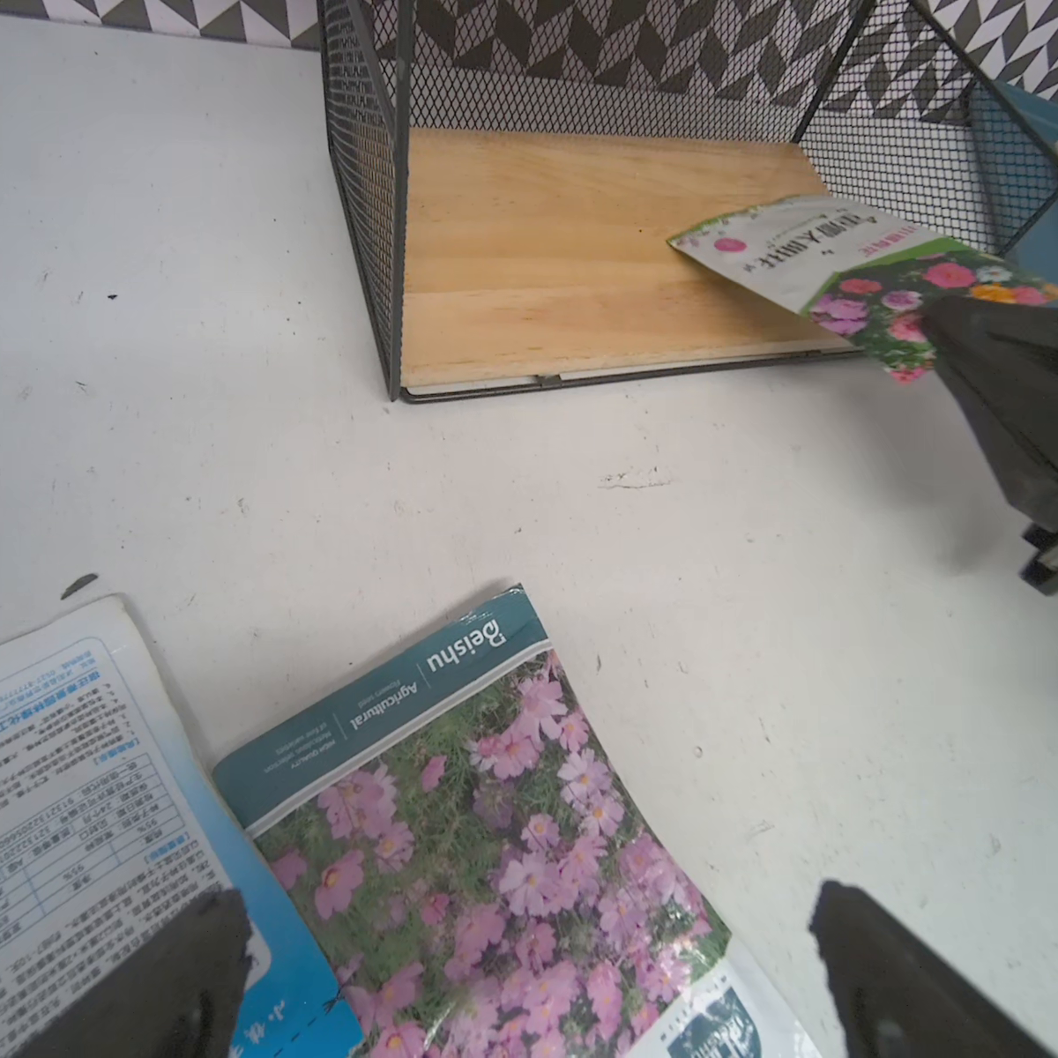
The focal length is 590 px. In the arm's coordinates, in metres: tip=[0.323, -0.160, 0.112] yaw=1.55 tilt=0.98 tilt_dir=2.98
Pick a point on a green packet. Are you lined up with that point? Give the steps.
Green packet: at (851, 266)
Where the gripper would land if lowered straight down: (434, 898)
Gap right in the picture ≈ 0.180 m
Gap up in the picture ≈ 0.245 m
Picture right, in the arm's axes = (cos(yaw), sin(yaw)) = (cos(1.55), sin(1.55)) = (0.021, 1.000)
Picture up, in the arm's axes = (-sin(yaw), cos(yaw)) = (-1.000, 0.021)
Move = gap right · picture right + gap up · picture up = 0.180 · (0.021, 1.000) + 0.245 · (-1.000, 0.021) = (-0.241, 0.185) m
Target = tip + move = (0.323, -0.160) + (-0.241, 0.185) = (0.082, 0.025) m
Length of the move = √((-0.241)² + 0.185²) = 0.304 m
Lined up (within 0.02 m)? 0.304 ≥ 0.02, so no
